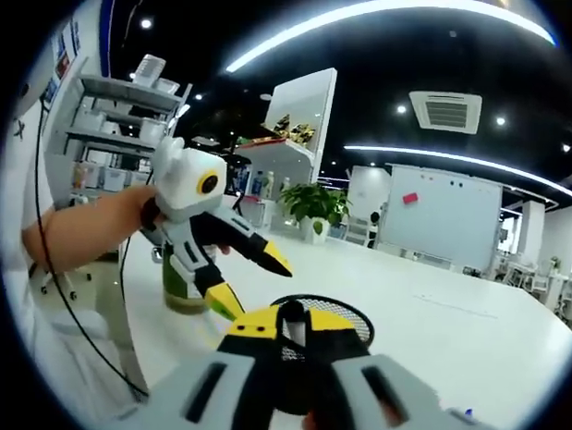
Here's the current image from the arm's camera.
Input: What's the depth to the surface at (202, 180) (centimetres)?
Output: 18.0 cm.
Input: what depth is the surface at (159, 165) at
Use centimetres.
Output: 16.4 cm.
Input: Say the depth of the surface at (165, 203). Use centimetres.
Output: 17.4 cm.
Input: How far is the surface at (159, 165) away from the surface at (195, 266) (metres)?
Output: 0.109 m.
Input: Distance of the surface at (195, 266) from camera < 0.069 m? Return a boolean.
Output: False
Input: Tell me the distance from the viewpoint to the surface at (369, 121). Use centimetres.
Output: 319.9 cm.
